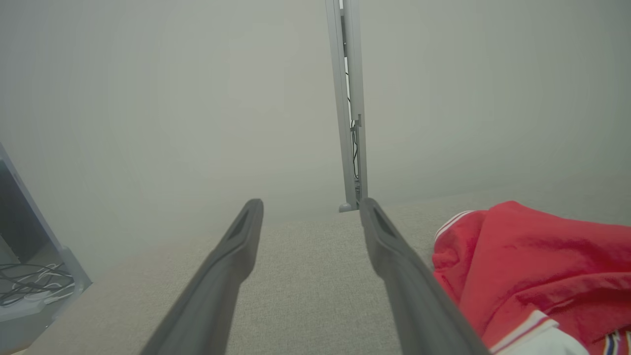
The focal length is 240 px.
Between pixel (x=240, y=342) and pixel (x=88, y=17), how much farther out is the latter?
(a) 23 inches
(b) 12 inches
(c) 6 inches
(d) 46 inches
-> b
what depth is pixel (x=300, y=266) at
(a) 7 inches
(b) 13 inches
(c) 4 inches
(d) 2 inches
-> b
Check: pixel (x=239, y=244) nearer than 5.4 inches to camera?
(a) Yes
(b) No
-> a
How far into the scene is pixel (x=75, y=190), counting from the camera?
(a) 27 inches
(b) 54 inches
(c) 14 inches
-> a
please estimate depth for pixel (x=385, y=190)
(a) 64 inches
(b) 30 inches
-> b
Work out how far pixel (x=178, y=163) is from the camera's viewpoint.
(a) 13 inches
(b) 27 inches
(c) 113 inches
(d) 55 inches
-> b
